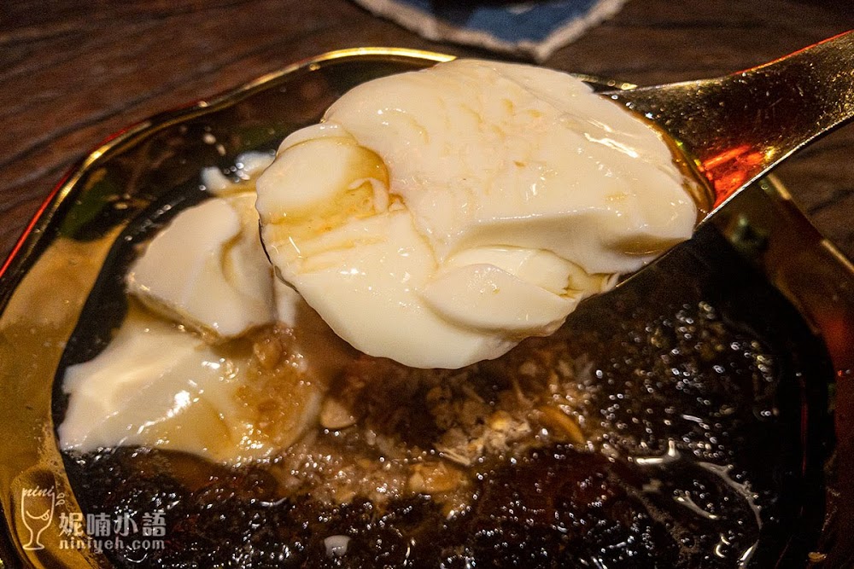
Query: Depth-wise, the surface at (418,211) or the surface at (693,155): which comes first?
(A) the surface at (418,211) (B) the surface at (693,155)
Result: A
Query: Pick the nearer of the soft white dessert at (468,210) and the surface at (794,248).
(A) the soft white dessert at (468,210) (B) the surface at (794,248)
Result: A
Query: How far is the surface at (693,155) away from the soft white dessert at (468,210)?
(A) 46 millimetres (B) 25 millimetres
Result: A
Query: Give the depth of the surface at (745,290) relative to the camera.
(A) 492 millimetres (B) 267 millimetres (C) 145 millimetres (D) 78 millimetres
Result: C
